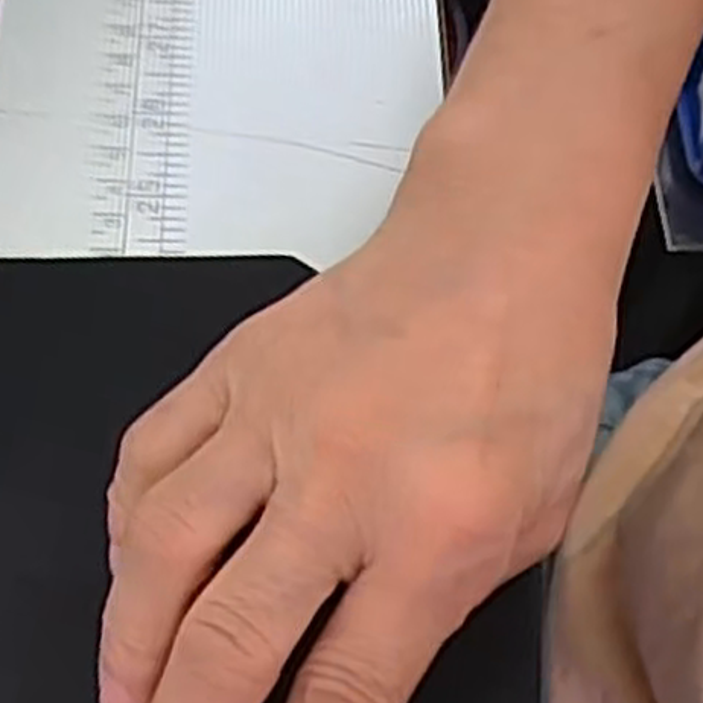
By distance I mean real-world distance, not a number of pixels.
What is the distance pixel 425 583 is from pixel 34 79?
0.572 feet

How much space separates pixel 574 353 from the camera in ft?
0.71

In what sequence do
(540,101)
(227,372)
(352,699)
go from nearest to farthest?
(352,699) → (227,372) → (540,101)

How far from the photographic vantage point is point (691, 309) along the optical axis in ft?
2.04

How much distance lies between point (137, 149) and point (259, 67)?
0.134ft

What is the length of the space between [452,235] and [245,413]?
0.06 metres

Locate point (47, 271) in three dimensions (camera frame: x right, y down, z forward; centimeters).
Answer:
(-7.2, -1.9, 25.9)

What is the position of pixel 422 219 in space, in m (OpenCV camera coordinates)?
(0.014, -0.027, 0.230)

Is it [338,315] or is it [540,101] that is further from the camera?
[540,101]

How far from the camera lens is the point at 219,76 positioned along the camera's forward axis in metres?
0.29

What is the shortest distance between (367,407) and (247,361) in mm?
28

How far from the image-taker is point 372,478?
0.625ft

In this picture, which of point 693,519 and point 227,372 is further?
point 693,519

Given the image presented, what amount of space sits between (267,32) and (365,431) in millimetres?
146

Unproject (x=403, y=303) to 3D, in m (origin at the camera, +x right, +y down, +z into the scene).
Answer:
(0.010, -0.009, 0.214)

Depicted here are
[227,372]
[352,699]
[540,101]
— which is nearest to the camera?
[352,699]

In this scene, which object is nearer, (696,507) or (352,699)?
(352,699)

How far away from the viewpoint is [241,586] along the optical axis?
184 mm

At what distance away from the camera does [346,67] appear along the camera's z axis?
29.2cm

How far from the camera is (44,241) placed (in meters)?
0.26

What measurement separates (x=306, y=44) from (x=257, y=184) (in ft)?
0.16

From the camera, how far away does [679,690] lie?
289 mm

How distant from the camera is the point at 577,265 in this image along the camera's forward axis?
0.23 m
